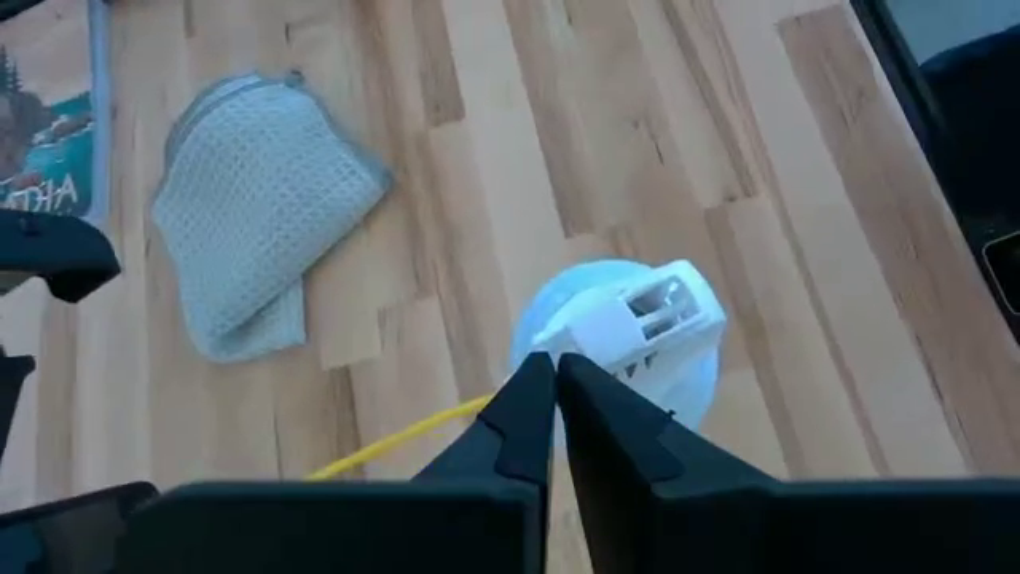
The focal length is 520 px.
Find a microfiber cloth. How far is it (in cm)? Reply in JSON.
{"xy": [271, 188], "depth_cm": 32.7}
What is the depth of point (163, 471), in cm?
34.5
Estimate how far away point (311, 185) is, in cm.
33.3
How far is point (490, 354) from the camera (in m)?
0.330
